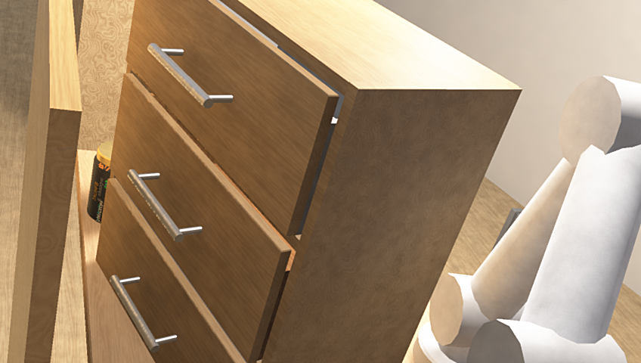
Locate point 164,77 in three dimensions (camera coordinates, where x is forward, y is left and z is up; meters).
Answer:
(0.801, 0.180, 0.120)

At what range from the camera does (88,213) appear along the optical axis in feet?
3.730

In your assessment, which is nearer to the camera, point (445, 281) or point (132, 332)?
point (132, 332)

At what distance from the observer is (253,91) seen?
0.655 m

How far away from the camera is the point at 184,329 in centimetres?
81.3

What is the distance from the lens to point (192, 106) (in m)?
0.753

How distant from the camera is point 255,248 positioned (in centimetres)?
67.4

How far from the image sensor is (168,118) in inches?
32.04

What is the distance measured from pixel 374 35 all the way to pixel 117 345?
20.74 inches

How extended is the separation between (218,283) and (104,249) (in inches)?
12.80

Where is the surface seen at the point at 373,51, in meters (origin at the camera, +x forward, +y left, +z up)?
(0.662, -0.051, 0.124)

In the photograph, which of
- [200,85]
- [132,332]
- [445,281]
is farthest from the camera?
[445,281]

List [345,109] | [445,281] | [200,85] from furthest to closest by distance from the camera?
[445,281]
[200,85]
[345,109]

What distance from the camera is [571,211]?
0.712 m

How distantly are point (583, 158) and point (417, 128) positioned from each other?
0.233 m

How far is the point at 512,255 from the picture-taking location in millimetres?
897

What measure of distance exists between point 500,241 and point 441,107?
1.175 feet

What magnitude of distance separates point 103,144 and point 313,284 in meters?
0.584

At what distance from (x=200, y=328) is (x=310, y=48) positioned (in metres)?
0.350

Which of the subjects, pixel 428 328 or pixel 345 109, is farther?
pixel 428 328

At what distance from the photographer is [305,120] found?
59.6cm

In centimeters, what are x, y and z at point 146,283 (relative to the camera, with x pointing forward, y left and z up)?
(88.8, 22.3, -13.1)
